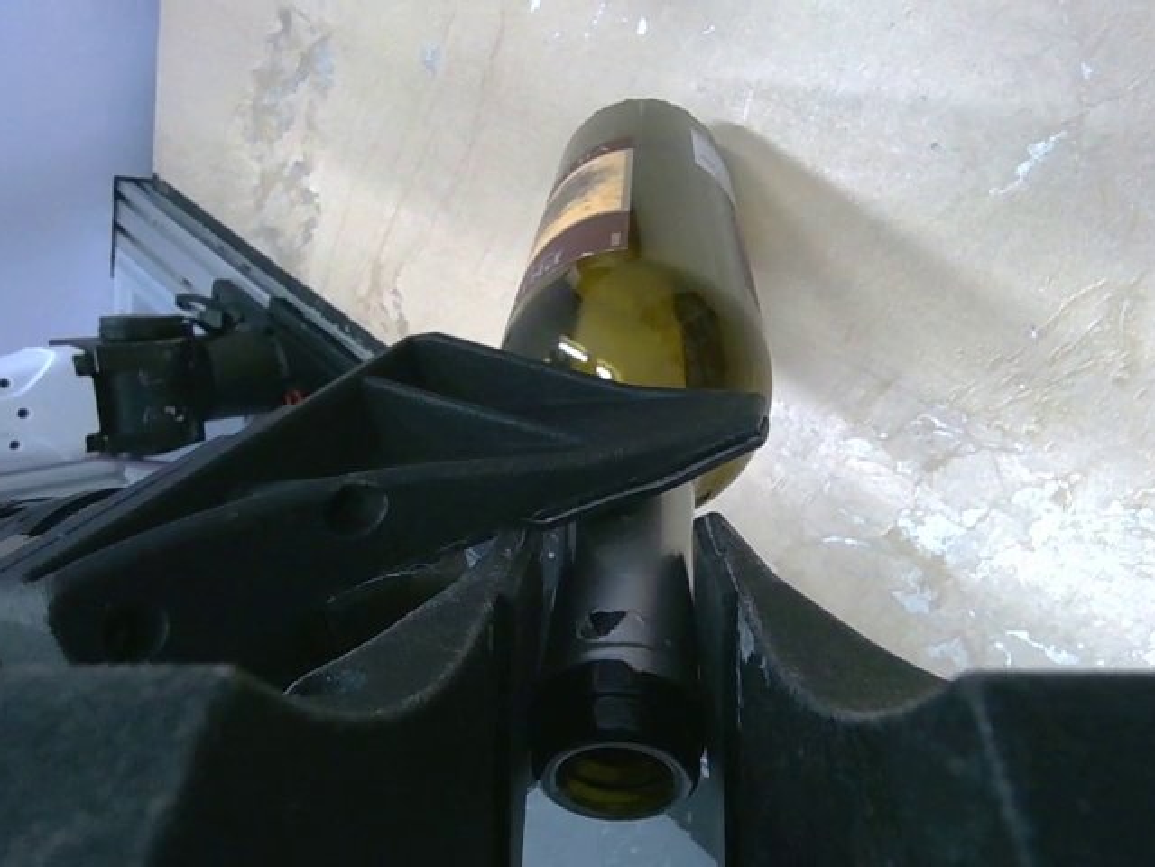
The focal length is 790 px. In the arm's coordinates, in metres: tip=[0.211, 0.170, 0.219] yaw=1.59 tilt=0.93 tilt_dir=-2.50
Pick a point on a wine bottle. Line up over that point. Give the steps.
Wine bottle: pixel (637, 315)
Where the gripper would land: (619, 526)
Offset right in the picture: about -0.029 m, ignoring height (the point only appears right of the landing spot because of the viewpoint)
Offset up in the picture: about 0.039 m
Picture right, in the arm's axes = (cos(yaw), sin(yaw)) = (cos(1.59), sin(1.59)) = (-0.019, 1.000)
Picture up, in the arm's axes = (-sin(yaw), cos(yaw)) = (-1.000, -0.019)
Move = offset right * picture right + offset up * picture up = -0.029 * (-0.019, 1.000) + 0.039 * (-1.000, -0.019) = (-0.038, -0.030) m
Goal = tip + move = (0.211, 0.170) + (-0.038, -0.030) = (0.173, 0.140) m
Distance to move = sqrt((-0.038)^2 + (-0.030)^2) = 0.048 m
Lined up to begin with (within 0.02 m)? 0.048 >= 0.02, so no
